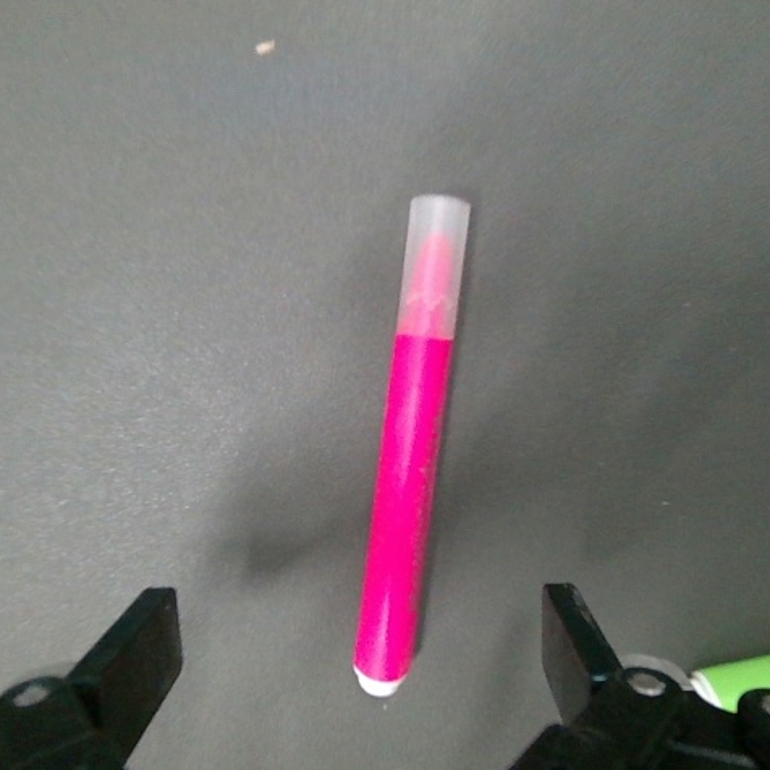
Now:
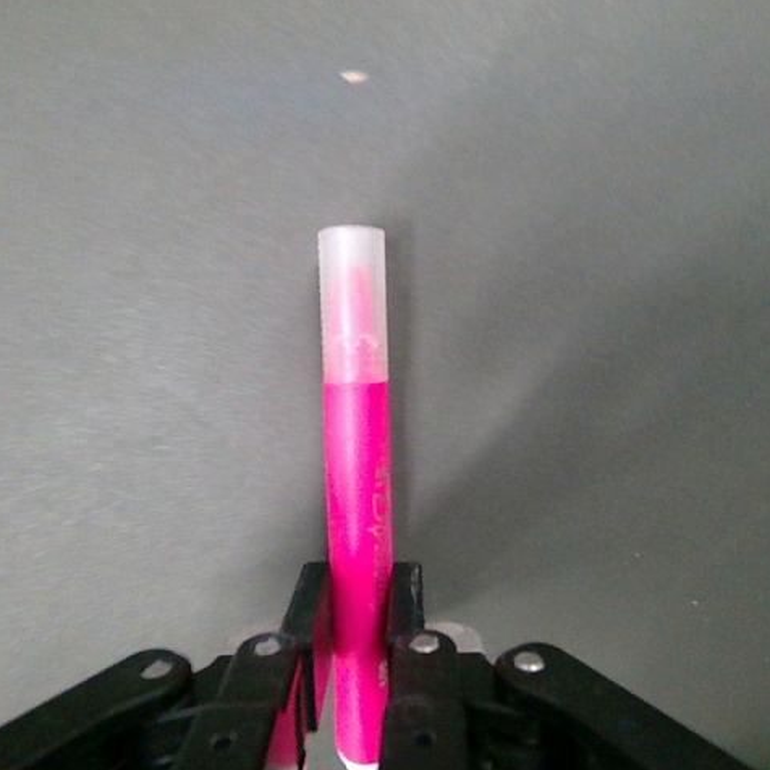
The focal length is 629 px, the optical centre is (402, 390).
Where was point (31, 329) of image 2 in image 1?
[1, 326]
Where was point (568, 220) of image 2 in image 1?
[490, 152]
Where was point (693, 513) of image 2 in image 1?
[653, 418]
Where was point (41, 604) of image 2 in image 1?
[46, 583]
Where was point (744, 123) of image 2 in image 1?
[647, 34]
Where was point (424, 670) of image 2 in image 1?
on the gripper
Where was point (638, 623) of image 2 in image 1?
[616, 532]
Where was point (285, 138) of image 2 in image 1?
[210, 113]
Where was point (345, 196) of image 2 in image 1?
[274, 160]
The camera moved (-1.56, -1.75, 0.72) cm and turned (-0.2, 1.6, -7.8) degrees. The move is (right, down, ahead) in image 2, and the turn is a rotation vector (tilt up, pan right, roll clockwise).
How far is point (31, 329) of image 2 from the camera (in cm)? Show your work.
Match in image 1: (1, 326)
Lens distortion: small
With the camera's turn undone = (1, 326) rotated by (0.2, -1.6, 7.8) degrees = (-11, 267)
Shift in y = 267 - 329 = -62 px
Pixels from centre = 267 - 390 = -123 px
Depth = (focal length * move down - pixels from centre * move ahead) / shift = (629 * (-1.75) - (-123) * 0.72) / (-62) = (-1100.75 - (-88.56)) / (-62) = -1012.19 / (-62) = 16.3 cm
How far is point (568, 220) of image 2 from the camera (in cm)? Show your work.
Match in image 1: (490, 152)
Lens distortion: small
With the camera's turn undone = (490, 152) rotated by (0.2, -1.6, 7.8) degrees = (504, 163)
Shift in x = 504 - 568 = -64 px
Pixels from centre = 504 - 402 = 102 px
Depth = (focal length * move right - pixels from centre * move ahead) / shift = (629 * (-1.56) - 102 * 0.72) / (-64) = (-981.24 - 73.44) / (-64) = -1054.68 / (-64) = 16.5 cm
